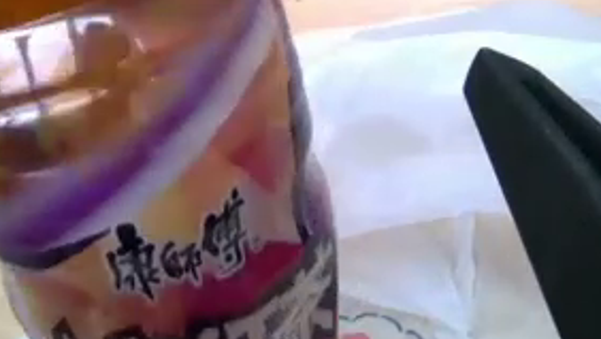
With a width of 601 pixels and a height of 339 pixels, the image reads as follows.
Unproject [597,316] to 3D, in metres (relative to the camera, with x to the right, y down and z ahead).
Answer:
(0.035, 0.017, 0.097)

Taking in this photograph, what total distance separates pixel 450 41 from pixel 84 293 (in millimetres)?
200

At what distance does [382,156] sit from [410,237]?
0.120 ft

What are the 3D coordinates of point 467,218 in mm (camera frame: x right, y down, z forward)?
(63, 18, 297)

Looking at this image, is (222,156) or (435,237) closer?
(222,156)

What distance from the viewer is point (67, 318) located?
0.097 metres

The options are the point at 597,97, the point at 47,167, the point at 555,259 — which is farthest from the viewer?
the point at 597,97

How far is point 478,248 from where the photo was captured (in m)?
0.294

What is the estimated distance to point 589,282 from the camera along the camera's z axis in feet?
0.322

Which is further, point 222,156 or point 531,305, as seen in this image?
point 531,305

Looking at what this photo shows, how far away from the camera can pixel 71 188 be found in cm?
8.4

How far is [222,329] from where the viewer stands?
10.0 cm

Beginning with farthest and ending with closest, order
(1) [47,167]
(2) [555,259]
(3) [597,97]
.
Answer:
(3) [597,97], (2) [555,259], (1) [47,167]

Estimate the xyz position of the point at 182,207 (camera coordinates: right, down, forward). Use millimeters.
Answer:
(-15, 5, 90)

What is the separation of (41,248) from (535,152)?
0.230ft

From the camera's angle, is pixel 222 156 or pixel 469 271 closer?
pixel 222 156

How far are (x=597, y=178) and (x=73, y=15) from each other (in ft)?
0.228

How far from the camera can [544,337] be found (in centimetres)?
26.2

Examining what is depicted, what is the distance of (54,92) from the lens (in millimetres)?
80

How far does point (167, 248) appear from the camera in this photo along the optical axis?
0.091 metres

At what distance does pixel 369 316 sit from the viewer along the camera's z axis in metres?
0.286

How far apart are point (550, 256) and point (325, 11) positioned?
44.7 centimetres
